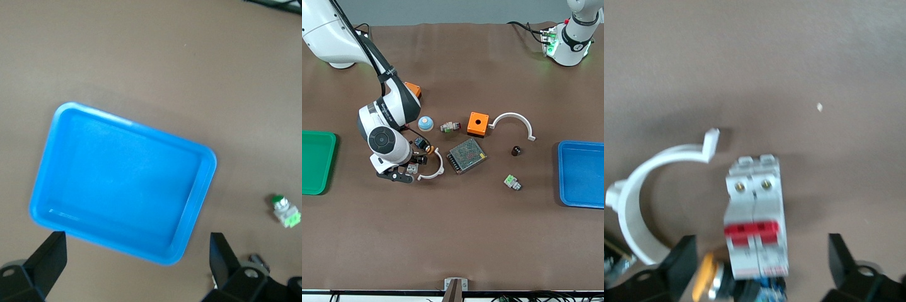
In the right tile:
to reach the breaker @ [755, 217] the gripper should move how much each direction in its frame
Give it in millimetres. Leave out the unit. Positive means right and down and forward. (-3, -23, -14)
